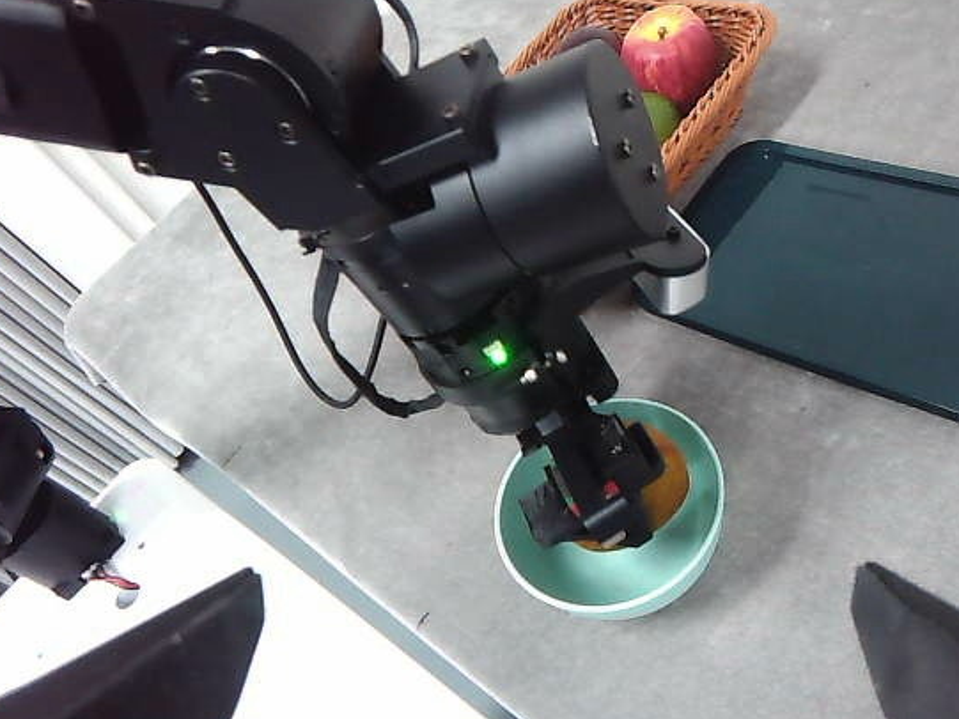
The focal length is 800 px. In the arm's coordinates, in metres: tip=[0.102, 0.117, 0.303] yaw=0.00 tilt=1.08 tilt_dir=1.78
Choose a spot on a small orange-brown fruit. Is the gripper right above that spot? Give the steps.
Small orange-brown fruit: at (656, 496)
Spot straight below the gripper: below the picture
Offset right in the picture ≈ -0.032 m
Offset up in the picture ≈ 0.147 m
Picture right, in the arm's axes = (cos(yaw), sin(yaw)) = (cos(0.00), sin(0.00)) = (1.000, 0.000)
Picture up, in the arm's axes = (-sin(yaw), cos(yaw)) = (0.000, 1.000)
Move = offset right × picture right + offset up × picture up = -0.032 × (1.000, 0.000) + 0.147 × (0.000, 1.000) = (-0.032, 0.147) m
Goal = tip + move = (0.102, 0.117) + (-0.032, 0.147) = (0.070, 0.264) m
Length of the move = √((-0.032)² + 0.147²) = 0.150 m
Lined up (within 0.02 m)? 0.150 ≥ 0.02, so no
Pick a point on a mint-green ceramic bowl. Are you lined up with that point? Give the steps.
Mint-green ceramic bowl: at (633, 581)
Spot straight below the gripper: below the picture
Offset right in the picture ≈ -0.058 m
Offset up in the picture ≈ 0.128 m
Picture right, in the arm's axes = (cos(yaw), sin(yaw)) = (cos(0.00), sin(0.00)) = (1.000, 0.000)
Picture up, in the arm's axes = (-sin(yaw), cos(yaw)) = (0.000, 1.000)
Move = offset right × picture right + offset up × picture up = -0.058 × (1.000, 0.000) + 0.128 × (0.000, 1.000) = (-0.058, 0.128) m
Goal = tip + move = (0.102, 0.117) + (-0.058, 0.128) = (0.044, 0.245) m
Length of the move = √((-0.058)² + 0.128²) = 0.141 m
Lined up (within 0.02 m)? 0.141 ≥ 0.02, so no
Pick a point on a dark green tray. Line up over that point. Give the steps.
Dark green tray: at (947, 294)
Spot straight below the gripper: below the picture
Offset right in the picture ≈ 0.133 m
Offset up in the picture ≈ 0.282 m
Picture right, in the arm's axes = (cos(yaw), sin(yaw)) = (cos(0.00), sin(0.00)) = (1.000, 0.000)
Picture up, in the arm's axes = (-sin(yaw), cos(yaw)) = (0.000, 1.000)
Move = offset right × picture right + offset up × picture up = 0.133 × (1.000, 0.000) + 0.282 × (0.000, 1.000) = (0.133, 0.282) m
Goal = tip + move = (0.102, 0.117) + (0.133, 0.282) = (0.235, 0.399) m
Length of the move = √(0.133² + 0.282²) = 0.312 m
Lined up already (within 0.02 m)? 0.312 ≥ 0.02, so no
